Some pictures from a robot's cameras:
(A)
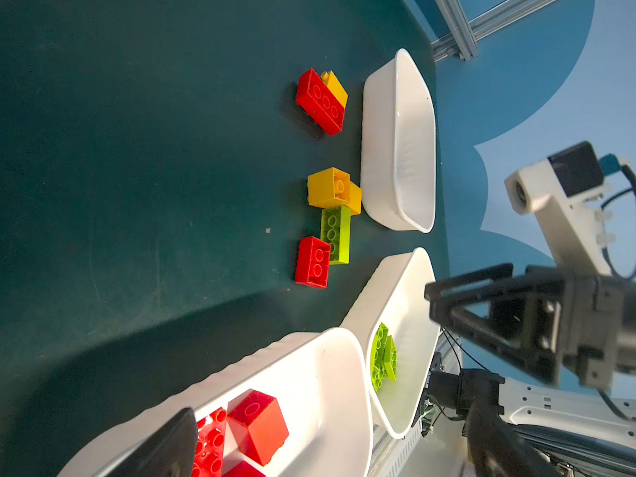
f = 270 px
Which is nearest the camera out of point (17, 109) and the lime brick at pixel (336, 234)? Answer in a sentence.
The closer one is point (17, 109).
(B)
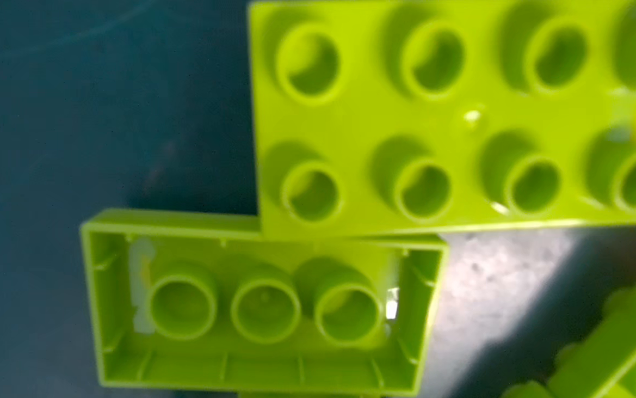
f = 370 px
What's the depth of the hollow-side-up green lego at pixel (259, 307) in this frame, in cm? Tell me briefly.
Roughly 6.8 cm from the viewpoint.
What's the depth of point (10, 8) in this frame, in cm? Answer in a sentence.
It's roughly 6.2 cm from the lens.
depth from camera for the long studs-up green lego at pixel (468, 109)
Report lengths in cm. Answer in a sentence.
The long studs-up green lego at pixel (468, 109) sits about 5.8 cm away.
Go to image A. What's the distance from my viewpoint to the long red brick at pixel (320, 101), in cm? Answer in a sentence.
The long red brick at pixel (320, 101) sits about 31.5 cm away.
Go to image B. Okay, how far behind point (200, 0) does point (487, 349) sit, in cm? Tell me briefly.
2.6 cm more distance.
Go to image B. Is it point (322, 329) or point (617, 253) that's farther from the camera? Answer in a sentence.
Point (617, 253) is further away.
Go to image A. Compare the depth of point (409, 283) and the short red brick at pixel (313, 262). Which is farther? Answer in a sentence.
I'd go with point (409, 283).
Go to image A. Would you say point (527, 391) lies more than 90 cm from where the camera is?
no
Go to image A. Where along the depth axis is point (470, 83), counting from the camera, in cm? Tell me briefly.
Estimated at 72.9 cm.
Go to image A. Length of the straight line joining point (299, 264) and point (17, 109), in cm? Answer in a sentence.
The distance is about 21.3 cm.
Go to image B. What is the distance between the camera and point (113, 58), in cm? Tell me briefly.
Looks like 6.6 cm.
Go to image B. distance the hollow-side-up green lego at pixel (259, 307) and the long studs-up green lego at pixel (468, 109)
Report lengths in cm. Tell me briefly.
Around 4.7 cm.
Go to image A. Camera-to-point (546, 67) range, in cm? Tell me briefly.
Depth: 63.1 cm.
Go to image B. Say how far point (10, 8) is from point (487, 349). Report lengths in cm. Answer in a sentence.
I'd say 12.0 cm.
